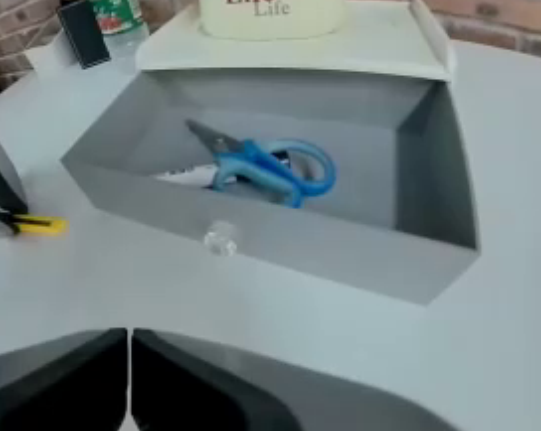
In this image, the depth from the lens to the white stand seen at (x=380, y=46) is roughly 234 mm.
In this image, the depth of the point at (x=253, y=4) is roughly 220 mm.
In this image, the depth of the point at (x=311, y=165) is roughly 251 mm.
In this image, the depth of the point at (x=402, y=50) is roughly 230 mm.
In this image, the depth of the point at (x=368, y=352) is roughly 176 mm.
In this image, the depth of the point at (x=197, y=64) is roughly 224 mm.
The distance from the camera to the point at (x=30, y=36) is 501 mm.
